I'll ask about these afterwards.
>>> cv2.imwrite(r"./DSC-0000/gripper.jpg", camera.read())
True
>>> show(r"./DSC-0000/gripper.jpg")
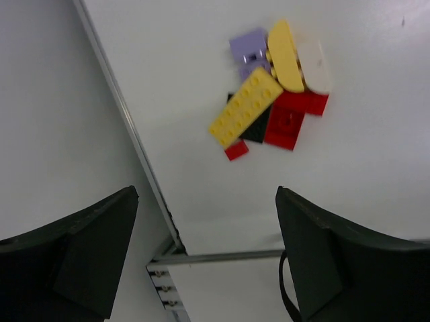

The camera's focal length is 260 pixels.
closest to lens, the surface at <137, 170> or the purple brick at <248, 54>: the purple brick at <248, 54>
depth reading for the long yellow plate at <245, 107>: 25.9 centimeters
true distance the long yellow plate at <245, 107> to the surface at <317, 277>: 19.3 centimeters
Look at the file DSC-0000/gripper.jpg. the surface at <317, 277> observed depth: 9.0 centimeters
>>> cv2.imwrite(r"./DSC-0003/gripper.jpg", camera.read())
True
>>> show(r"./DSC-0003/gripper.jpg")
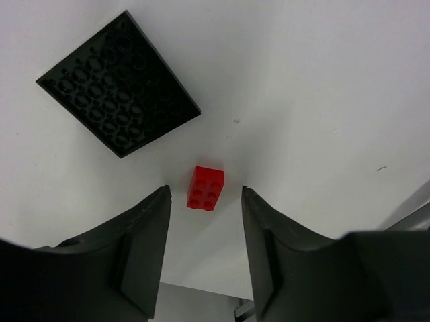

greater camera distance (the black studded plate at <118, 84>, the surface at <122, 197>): the surface at <122, 197>
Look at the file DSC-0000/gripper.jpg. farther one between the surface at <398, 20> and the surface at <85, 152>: the surface at <85, 152>
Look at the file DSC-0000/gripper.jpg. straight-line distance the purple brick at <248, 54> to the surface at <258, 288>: 29.5 centimeters
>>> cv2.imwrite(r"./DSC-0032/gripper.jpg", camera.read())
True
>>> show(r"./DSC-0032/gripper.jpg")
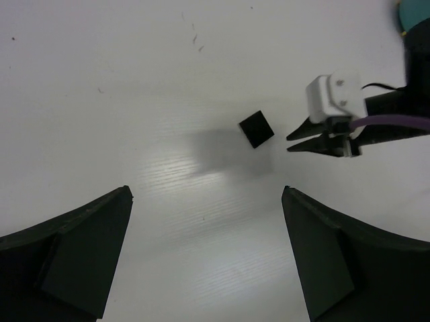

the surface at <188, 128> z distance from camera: 38.3 centimeters
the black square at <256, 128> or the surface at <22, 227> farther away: the black square at <256, 128>
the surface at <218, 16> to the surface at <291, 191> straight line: 39.1 centimeters
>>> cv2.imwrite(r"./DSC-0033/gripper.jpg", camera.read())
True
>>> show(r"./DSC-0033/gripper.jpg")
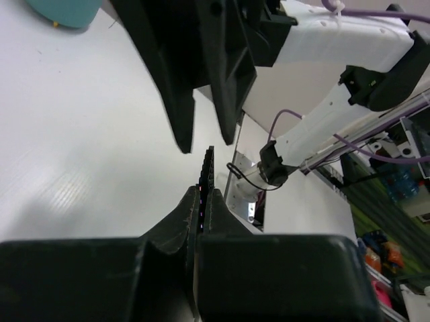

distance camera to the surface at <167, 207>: 51.4 centimeters
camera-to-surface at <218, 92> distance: 16.2 centimeters
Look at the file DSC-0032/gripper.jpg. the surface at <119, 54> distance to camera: 35.6 centimeters
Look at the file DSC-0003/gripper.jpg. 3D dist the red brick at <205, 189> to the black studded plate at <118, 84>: 6.7 centimeters
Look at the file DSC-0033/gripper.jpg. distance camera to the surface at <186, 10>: 18.2 centimeters
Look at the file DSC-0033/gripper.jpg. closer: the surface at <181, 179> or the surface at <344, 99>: the surface at <344, 99>
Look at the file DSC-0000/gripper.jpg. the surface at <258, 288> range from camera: 35.4 centimeters
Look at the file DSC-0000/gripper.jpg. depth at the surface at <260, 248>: 34.1 centimeters
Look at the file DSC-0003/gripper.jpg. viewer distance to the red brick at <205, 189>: 14.1 centimeters
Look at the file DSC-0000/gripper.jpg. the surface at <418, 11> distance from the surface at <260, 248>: 28.7 centimeters
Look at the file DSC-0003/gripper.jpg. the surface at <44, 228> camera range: 17.4 centimeters
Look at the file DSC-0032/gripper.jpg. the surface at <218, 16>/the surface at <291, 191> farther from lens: the surface at <218, 16>
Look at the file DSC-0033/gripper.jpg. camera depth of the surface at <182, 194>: 55.9 centimeters
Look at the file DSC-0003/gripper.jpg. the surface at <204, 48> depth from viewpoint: 10.2 centimeters
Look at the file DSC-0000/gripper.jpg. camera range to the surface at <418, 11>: 21.2 centimeters
